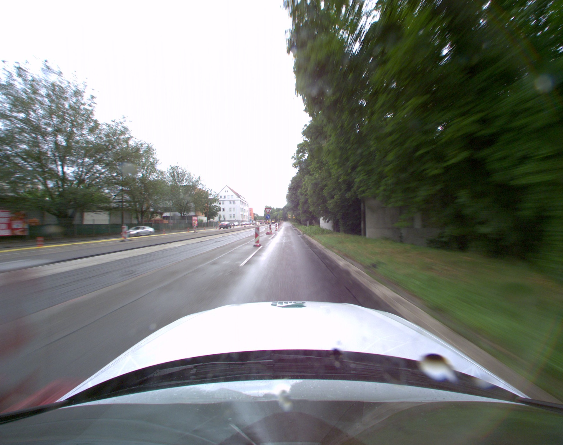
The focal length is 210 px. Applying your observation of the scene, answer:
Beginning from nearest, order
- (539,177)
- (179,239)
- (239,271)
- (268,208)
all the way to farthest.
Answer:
(539,177) < (239,271) < (179,239) < (268,208)

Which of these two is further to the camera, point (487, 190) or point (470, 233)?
point (470, 233)

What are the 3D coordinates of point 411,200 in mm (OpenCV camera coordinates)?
(4758, -767, 7967)

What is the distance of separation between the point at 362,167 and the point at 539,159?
5.36 m

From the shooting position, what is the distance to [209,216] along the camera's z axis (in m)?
73.6

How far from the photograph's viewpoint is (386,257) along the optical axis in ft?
22.4

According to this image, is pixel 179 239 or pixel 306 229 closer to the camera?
pixel 179 239

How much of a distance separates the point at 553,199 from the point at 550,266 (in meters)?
1.61

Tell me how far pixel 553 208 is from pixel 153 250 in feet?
48.6

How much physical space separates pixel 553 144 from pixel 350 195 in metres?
10.9

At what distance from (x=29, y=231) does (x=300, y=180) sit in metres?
40.0

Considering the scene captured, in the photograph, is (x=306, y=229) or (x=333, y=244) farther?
(x=306, y=229)

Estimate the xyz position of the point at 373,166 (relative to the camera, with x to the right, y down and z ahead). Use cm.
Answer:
(364, -224, 870)

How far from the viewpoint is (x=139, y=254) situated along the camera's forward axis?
10738 millimetres

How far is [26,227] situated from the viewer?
2136 centimetres

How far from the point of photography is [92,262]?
8413mm

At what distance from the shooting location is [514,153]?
15.0 ft

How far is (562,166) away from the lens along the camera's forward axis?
374 centimetres

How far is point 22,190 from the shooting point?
18.7 meters

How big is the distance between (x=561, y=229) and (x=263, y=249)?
10178 millimetres

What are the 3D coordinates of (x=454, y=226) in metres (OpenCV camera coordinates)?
(6.48, 0.22, 8.06)

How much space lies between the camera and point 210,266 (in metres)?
7.34

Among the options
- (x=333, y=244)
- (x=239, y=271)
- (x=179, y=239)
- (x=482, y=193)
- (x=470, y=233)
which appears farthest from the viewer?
(x=179, y=239)
